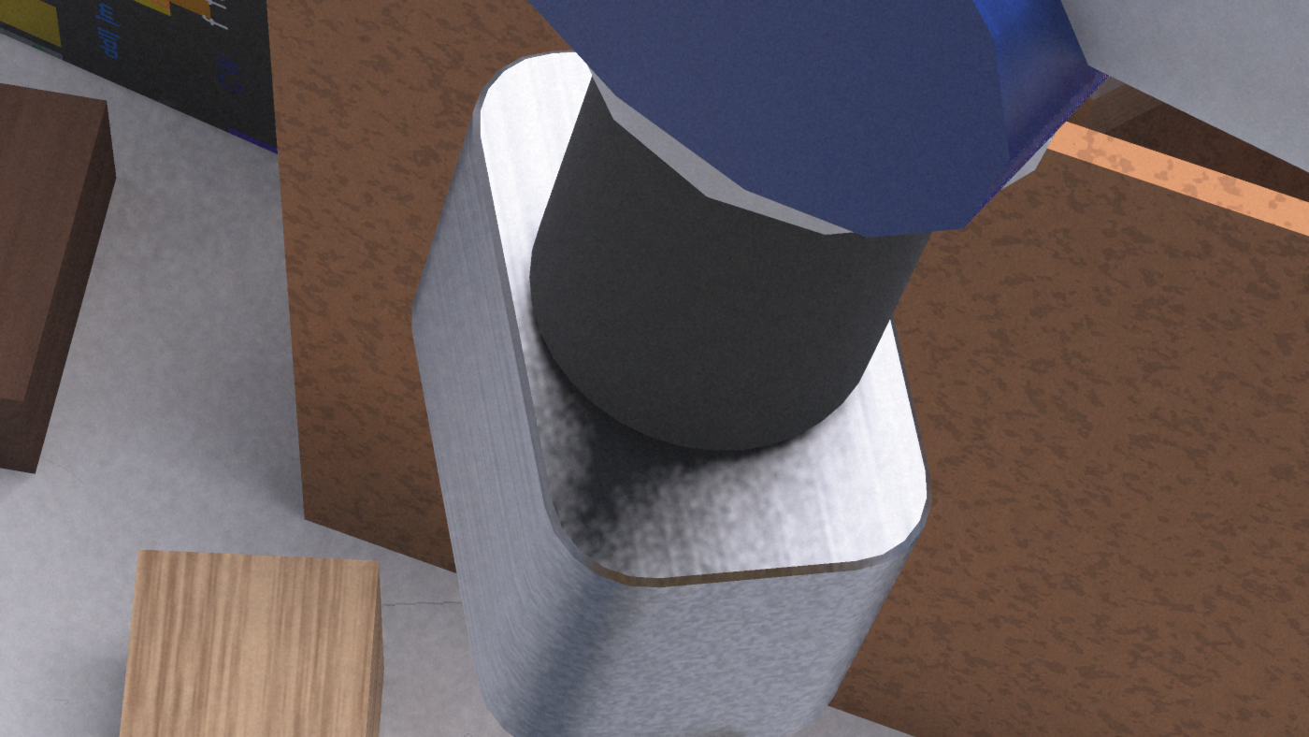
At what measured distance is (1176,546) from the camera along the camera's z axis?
92.2cm

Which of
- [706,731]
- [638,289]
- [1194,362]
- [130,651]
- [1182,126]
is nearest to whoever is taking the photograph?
[638,289]

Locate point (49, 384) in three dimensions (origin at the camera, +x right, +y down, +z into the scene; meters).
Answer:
(-0.122, 0.003, 1.046)

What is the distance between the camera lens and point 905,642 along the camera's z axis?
991mm

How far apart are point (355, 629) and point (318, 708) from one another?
18mm

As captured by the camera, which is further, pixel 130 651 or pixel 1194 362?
pixel 130 651

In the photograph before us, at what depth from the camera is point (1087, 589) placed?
0.947 metres

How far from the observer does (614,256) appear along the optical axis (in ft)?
2.219

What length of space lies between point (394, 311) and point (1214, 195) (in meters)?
0.190

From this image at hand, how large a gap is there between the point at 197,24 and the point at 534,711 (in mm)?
350

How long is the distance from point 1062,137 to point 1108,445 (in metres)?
0.087

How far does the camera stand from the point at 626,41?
1.969 feet

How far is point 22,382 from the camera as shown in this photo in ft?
3.360

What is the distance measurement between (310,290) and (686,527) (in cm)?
27.2

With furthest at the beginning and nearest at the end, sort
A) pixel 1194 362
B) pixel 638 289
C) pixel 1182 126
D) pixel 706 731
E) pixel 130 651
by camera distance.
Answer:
pixel 1182 126 > pixel 130 651 > pixel 1194 362 > pixel 706 731 > pixel 638 289

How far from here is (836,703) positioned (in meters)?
1.024

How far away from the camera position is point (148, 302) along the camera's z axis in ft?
3.505

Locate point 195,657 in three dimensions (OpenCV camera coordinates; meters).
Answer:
(-0.086, 0.054, 0.977)

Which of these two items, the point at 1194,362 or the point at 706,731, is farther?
the point at 1194,362

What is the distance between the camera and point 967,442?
0.919 meters

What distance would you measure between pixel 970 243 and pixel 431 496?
0.184 metres

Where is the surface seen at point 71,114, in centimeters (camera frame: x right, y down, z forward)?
(-11.8, -5.2, 105.6)
